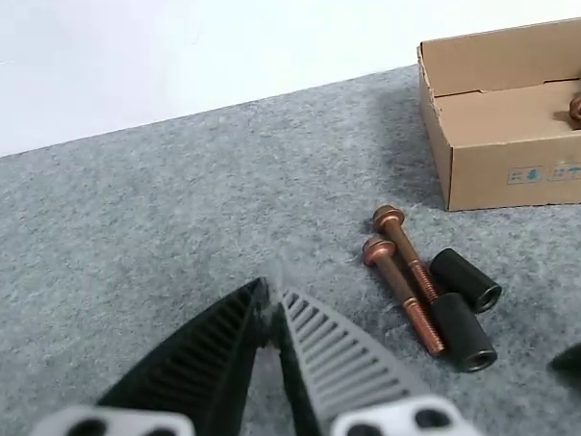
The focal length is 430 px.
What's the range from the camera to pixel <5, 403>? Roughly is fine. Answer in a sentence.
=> The range from the camera to pixel <5, 403> is 23 centimetres.
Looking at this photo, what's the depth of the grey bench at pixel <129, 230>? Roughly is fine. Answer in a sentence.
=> The camera's distance to the grey bench at pixel <129, 230> comes out to 32 centimetres.
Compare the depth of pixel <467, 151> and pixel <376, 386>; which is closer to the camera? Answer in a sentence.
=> Weighing pixel <467, 151> against pixel <376, 386> for camera distance, the nearer is pixel <376, 386>.
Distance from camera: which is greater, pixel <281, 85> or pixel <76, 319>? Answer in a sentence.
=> In terms of distance to the camera, between pixel <281, 85> and pixel <76, 319> the larger belongs to pixel <281, 85>.
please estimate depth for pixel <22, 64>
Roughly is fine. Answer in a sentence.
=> The z-distance from the camera to pixel <22, 64> is 41 centimetres.
